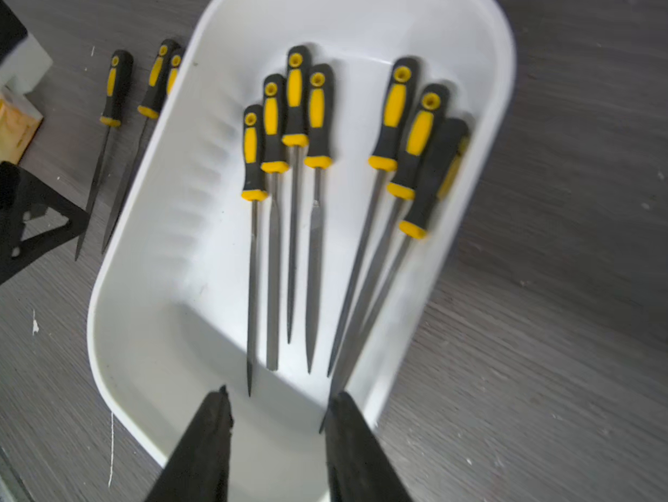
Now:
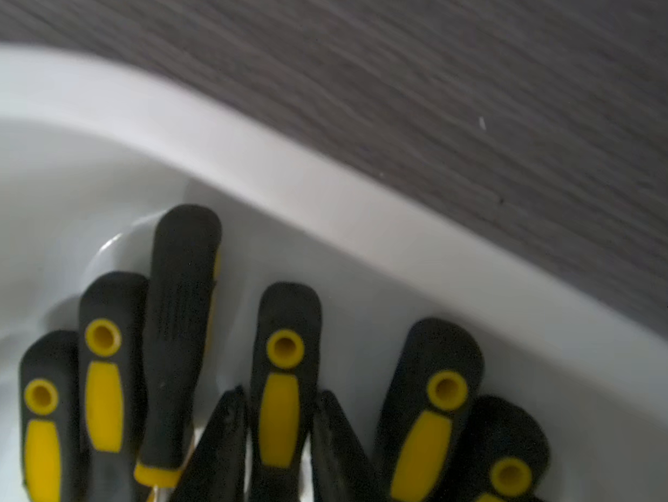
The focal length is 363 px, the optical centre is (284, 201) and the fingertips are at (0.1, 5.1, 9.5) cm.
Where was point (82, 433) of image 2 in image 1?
[264, 129]
